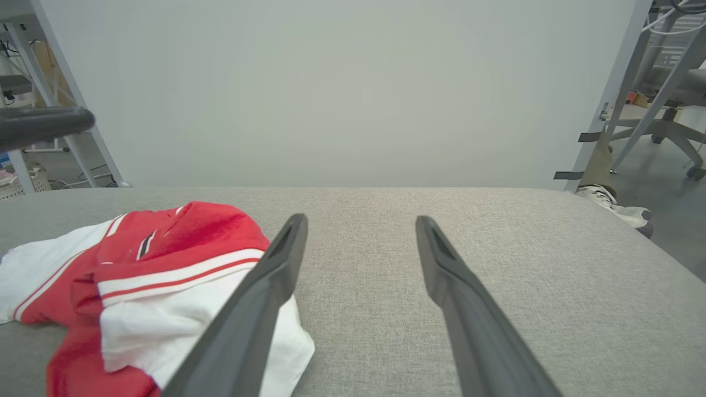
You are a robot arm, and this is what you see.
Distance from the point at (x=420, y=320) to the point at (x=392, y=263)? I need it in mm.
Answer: Roughly 65mm.
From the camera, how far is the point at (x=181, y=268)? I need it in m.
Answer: The point at (x=181, y=268) sits about 0.182m away.
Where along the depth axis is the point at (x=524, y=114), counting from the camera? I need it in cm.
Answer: Somewhere near 55.9cm.
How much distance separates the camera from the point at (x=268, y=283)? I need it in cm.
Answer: That's 7.4cm.
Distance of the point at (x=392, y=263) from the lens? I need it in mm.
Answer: Maybe 272mm.
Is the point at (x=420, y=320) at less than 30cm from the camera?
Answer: yep
